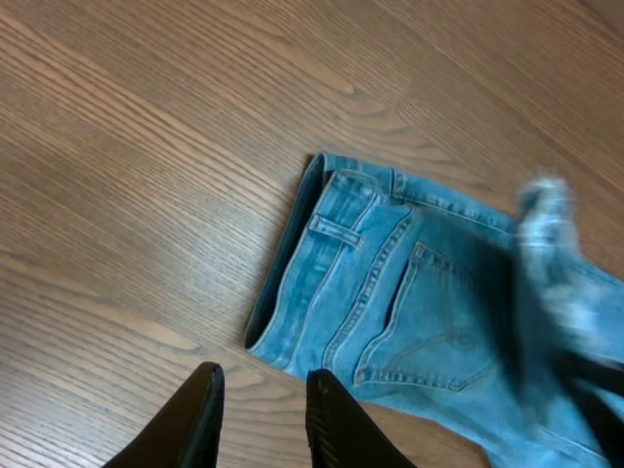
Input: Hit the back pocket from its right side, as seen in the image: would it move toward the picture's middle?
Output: Yes.
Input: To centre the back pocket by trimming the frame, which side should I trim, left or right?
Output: Left.
